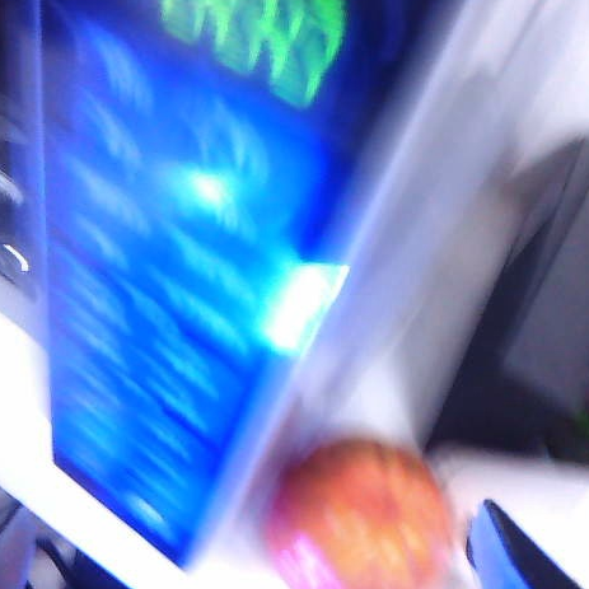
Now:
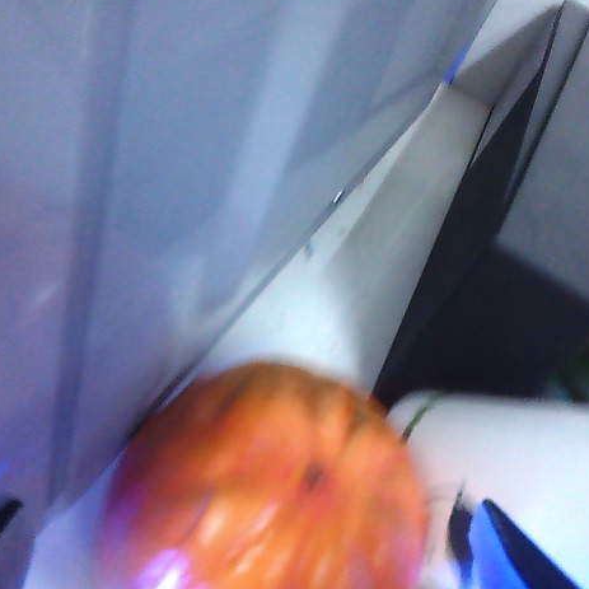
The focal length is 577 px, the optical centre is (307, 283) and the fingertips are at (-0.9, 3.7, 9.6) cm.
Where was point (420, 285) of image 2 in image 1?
[460, 372]
